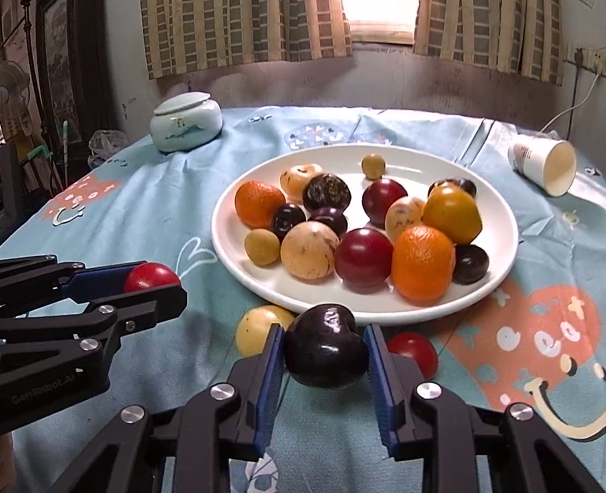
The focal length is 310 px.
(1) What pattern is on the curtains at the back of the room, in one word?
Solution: Checked
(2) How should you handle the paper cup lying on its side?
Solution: Grip it lightly so it isn't crushed.
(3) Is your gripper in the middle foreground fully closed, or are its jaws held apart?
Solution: Its jaws are held apart, with a dark, shiny round fruit between them.
(4) Which is further into the scene, the spot at pixel (572, 209) or the dark plum at pixel (325, 347)? Answer in a sentence.
Solution: I'd go with the spot at pixel (572, 209).
